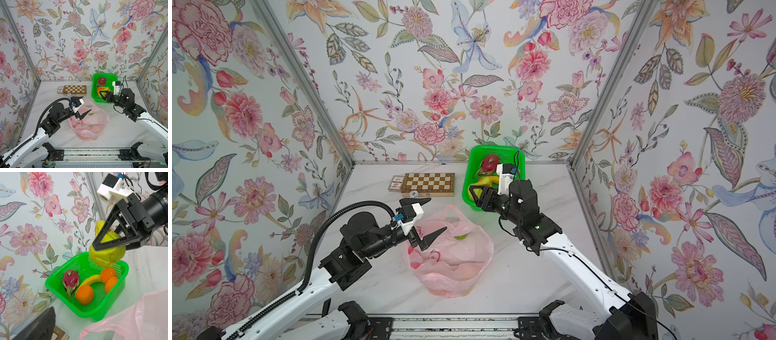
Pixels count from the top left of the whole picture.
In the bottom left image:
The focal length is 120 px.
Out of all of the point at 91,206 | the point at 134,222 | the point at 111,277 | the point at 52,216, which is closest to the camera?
the point at 134,222

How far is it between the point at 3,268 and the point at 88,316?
40.2 cm

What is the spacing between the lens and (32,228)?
0.624m

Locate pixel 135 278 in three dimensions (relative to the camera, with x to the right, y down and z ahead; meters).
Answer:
(0.241, 0.100, 0.523)

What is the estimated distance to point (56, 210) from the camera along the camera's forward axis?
68.5cm

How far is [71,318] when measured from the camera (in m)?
0.526

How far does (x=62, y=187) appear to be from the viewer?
27.05 inches

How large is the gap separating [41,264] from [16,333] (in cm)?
28.4

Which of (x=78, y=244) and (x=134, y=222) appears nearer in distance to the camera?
(x=134, y=222)

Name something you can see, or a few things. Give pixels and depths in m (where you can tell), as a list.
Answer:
- green perforated plastic basket (54, 286)
- magenta dragon fruit (70, 280): 0.605 m
- curved banana (91, 279): 0.605 m
- lumpy yellow-green pear-like fruit (107, 254): 0.203 m

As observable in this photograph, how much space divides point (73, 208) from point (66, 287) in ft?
1.405

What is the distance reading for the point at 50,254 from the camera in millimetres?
693

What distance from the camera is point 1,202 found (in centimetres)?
54.3

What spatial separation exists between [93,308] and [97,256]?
1.160 feet

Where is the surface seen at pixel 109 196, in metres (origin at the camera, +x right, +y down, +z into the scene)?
(0.053, -0.113, 0.231)

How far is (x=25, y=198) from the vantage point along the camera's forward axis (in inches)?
23.18

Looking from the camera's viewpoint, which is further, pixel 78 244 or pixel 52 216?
pixel 78 244

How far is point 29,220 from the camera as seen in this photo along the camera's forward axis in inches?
24.02
